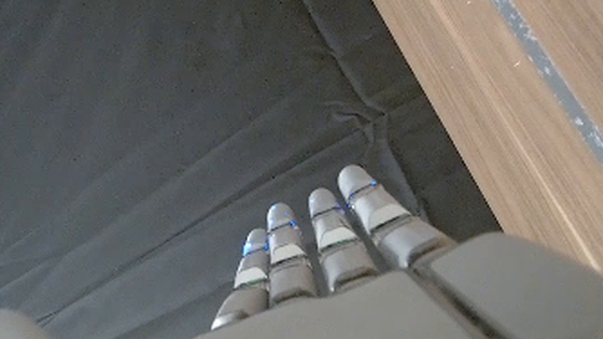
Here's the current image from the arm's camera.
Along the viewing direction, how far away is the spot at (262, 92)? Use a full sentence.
From the viewpoint of this photo, the spot at (262, 92) is 61.5 centimeters away.
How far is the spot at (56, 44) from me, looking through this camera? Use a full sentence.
The camera sees the spot at (56, 44) at a depth of 73.4 centimeters.
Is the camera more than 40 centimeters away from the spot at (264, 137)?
Yes.
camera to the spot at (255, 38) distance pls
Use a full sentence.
The distance between the lens and the spot at (255, 38) is 64.1 centimeters.
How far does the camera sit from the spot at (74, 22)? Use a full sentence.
The spot at (74, 22) sits 73.6 centimeters from the camera.
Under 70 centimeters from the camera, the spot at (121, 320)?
Yes.
